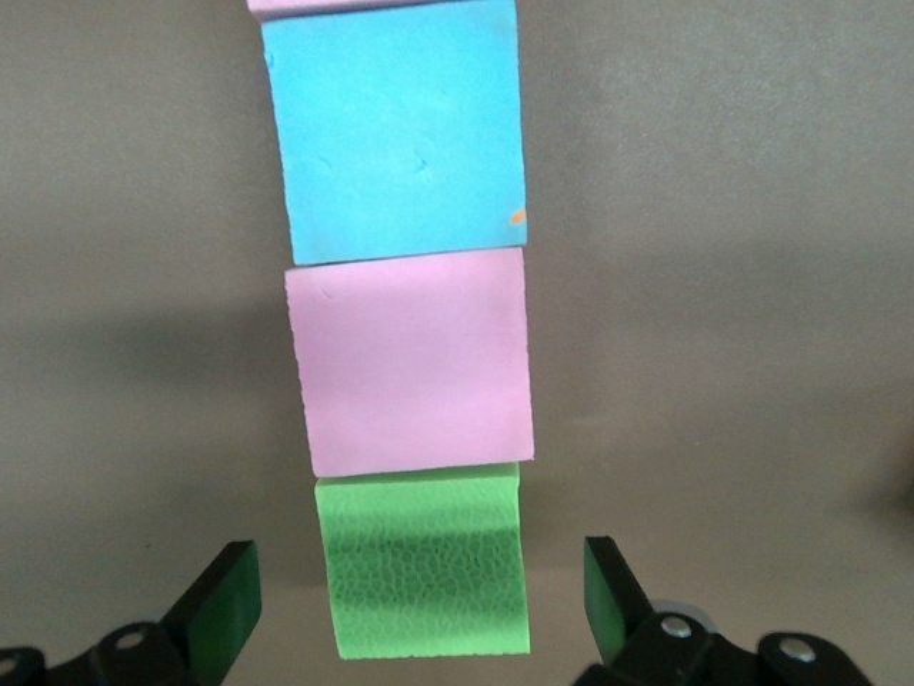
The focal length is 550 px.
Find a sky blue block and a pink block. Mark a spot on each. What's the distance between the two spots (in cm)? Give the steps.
Sky blue block: at (397, 100), depth ≈ 13.2 cm
Pink block: at (410, 343), depth ≈ 14.5 cm
Offset in the image plane ≈ 5.8 cm
Depth offset = 14.5 - 13.2 = 1.3 cm
Straight-line distance = sqrt(offset in the image plane^2 + depth offset^2) = sqrt(5.8^2 + 1.3^2) = 5.9 cm
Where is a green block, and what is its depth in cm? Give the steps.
Position in the image: (420, 543)
Opposite edges: (328, 570), (522, 558)
Size in pixels = sqrt((522 - 328)^2 + (570 - 558)^2) = 194 px
True size ≈ 5.8 cm
Distance from the camera = focal length * true size / size in pixels = 550 * 5.8 / 194 = 16.4 cm
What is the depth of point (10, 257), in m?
0.201
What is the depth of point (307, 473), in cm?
21.8
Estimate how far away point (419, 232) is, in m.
0.138
